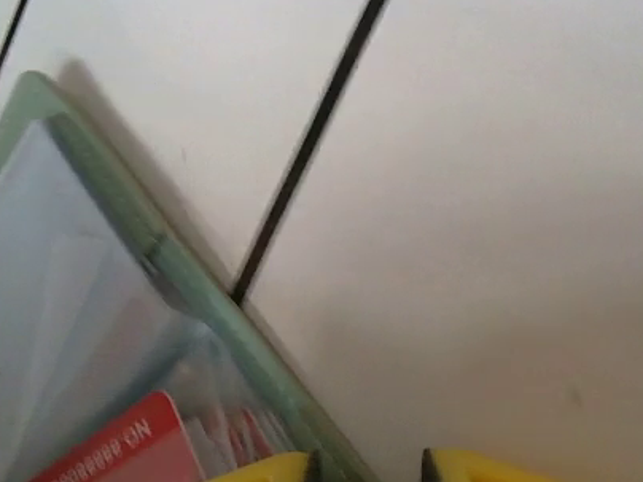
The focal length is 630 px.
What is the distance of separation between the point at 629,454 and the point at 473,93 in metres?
0.057

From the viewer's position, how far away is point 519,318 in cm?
9.0

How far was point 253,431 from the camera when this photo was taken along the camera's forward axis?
11.2cm

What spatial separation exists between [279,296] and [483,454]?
0.144ft

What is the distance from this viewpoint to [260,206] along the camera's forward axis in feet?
0.384

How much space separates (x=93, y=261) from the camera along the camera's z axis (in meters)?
0.140

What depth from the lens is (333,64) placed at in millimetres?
112

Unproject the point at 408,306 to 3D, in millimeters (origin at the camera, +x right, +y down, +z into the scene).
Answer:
(14, 10, 99)

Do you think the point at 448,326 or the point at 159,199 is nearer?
the point at 448,326

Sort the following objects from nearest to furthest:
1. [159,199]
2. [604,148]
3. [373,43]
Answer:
[604,148] < [373,43] < [159,199]

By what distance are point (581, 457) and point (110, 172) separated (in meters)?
0.108

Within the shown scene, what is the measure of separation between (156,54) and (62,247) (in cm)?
4.8

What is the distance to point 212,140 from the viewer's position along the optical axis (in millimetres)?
125

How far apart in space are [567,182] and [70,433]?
11.4 centimetres

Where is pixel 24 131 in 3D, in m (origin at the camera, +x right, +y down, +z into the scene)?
(-0.073, -0.027, 0.158)

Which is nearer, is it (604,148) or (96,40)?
(604,148)

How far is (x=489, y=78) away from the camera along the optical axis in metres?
0.096

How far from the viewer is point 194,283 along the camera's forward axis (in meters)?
0.123

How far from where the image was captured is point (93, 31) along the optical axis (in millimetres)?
148

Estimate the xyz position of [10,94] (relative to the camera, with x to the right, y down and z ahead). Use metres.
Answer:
(-0.078, -0.037, 0.163)

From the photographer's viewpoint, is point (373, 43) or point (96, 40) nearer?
point (373, 43)

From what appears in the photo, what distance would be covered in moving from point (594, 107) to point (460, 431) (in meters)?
0.051

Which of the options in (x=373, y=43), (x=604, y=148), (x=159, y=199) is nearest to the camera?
(x=604, y=148)
